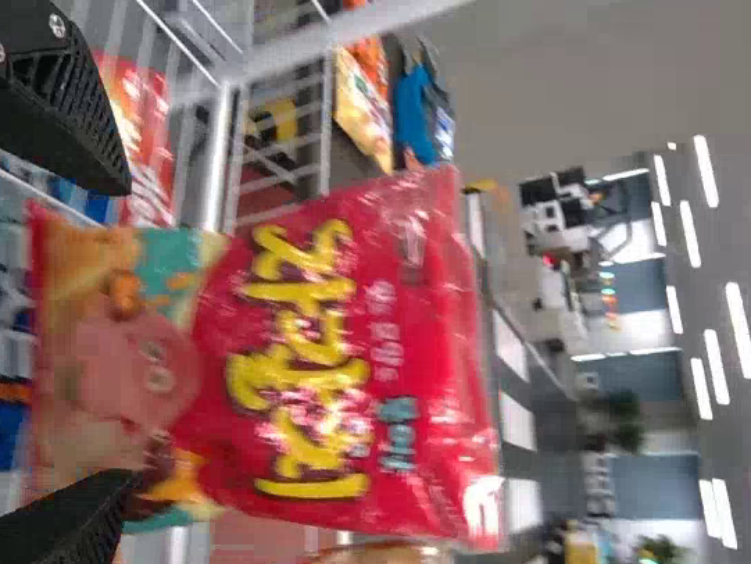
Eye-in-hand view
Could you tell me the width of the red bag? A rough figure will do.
I'd say 120 millimeters.

